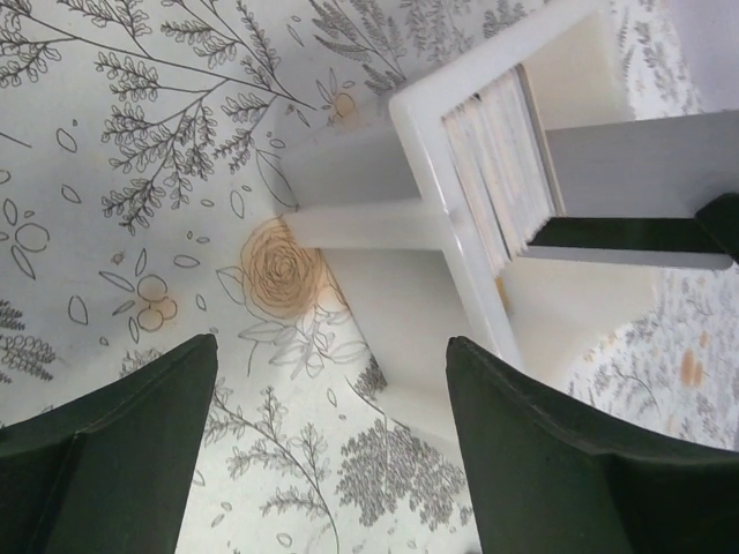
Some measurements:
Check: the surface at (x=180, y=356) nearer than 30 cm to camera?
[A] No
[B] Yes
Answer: B
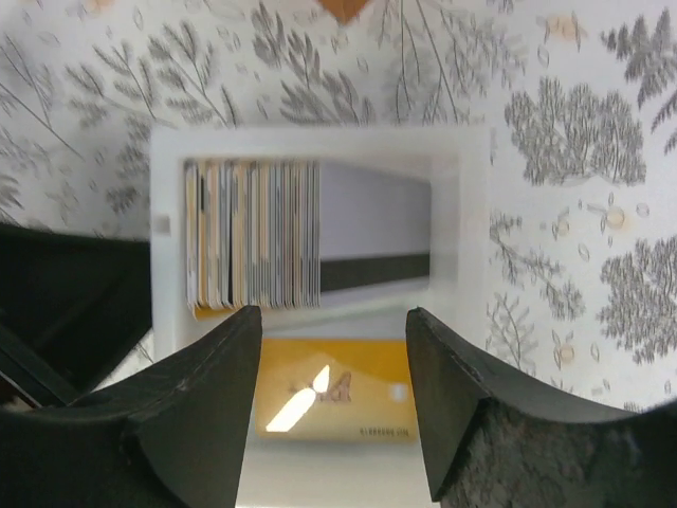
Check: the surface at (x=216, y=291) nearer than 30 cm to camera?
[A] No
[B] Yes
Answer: B
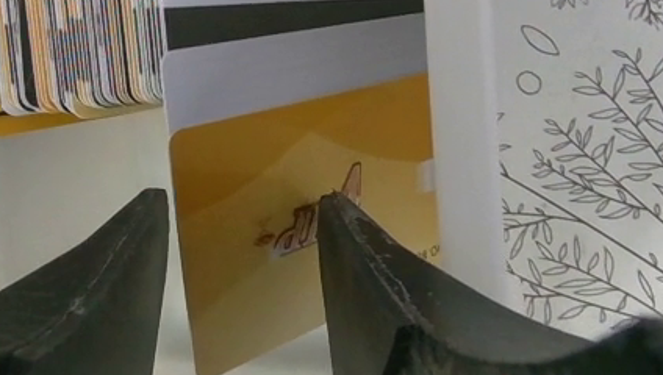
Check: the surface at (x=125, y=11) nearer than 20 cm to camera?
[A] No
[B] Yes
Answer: B
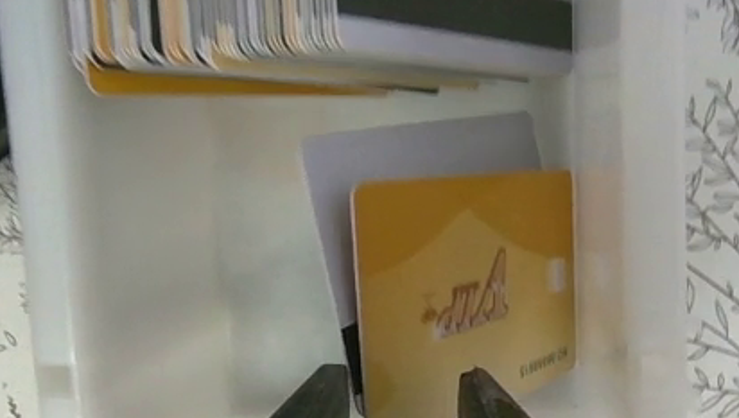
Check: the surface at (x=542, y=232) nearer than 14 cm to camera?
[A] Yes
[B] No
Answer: B
